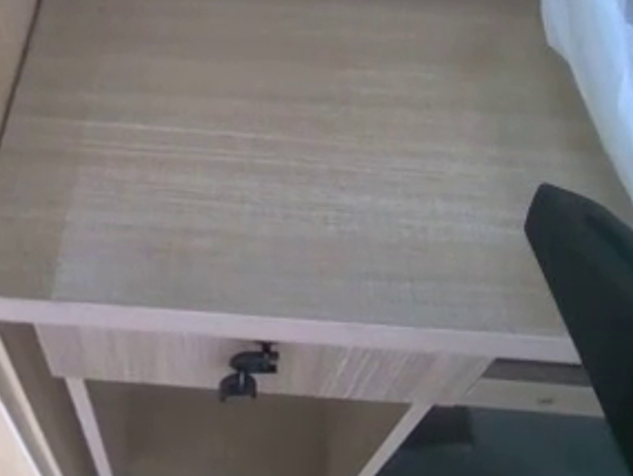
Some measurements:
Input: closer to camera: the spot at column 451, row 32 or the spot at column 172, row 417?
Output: the spot at column 451, row 32
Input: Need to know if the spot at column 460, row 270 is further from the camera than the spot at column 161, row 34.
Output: no
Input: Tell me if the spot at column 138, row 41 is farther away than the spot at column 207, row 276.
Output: yes
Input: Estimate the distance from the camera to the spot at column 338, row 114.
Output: 494 mm
